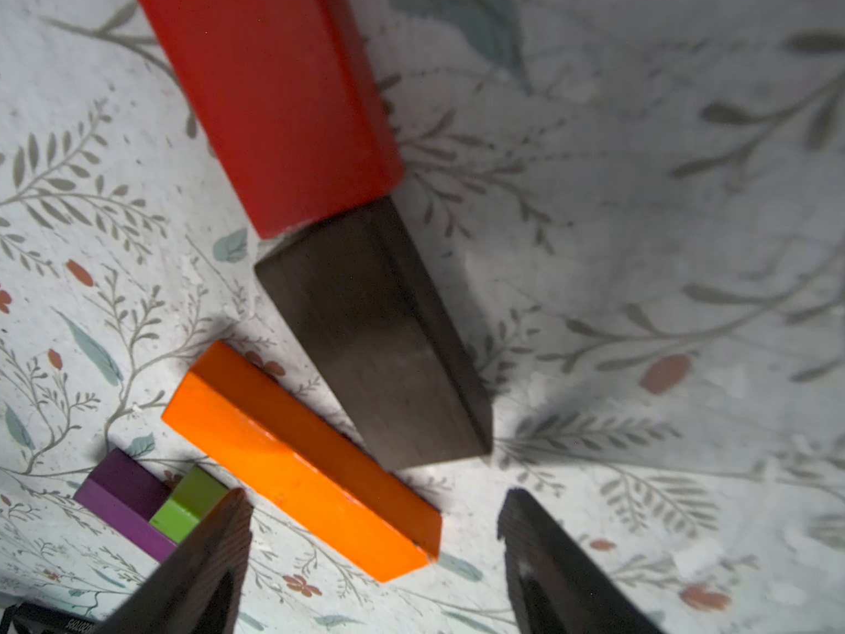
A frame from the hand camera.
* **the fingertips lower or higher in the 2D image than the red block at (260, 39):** lower
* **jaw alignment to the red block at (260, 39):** left 0.8 in / up 3.8 in
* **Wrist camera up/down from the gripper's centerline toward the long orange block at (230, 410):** up
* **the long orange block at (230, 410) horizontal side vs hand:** left
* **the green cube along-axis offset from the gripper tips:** 1.3 in
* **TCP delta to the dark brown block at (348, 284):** left 0.3 in / up 2.3 in / forward 0.1 in
